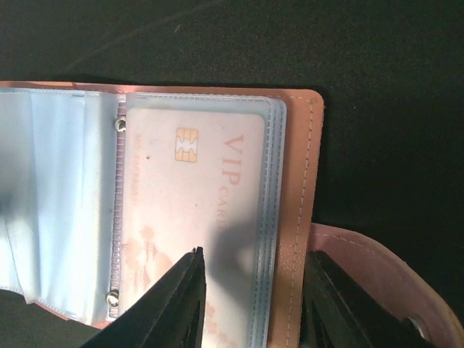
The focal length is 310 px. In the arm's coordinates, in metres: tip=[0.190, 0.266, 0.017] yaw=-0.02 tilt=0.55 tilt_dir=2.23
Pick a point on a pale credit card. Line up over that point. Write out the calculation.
Pale credit card: pixel (192, 181)
Spot straight below the gripper: (255, 267)
Error right in the image ≈ -0.023 m
Error up in the image ≈ 0.027 m
Image right, in the arm's axes = (cos(yaw), sin(yaw)) = (cos(-0.02), sin(-0.02)) = (1.000, -0.020)
Image up, in the arm's axes = (-sin(yaw), cos(yaw)) = (0.020, 1.000)
Move = error right × image right + error up × image up = -0.023 × (1.000, -0.020) + 0.027 × (0.020, 1.000) = (-0.022, 0.027) m
Goal = tip + move = (0.190, 0.266) + (-0.022, 0.027) = (0.168, 0.293) m
Distance to move = √((-0.022)² + 0.027²) = 0.035 m
Already lined up (within 0.02 m)? 0.035 ≥ 0.02, so no
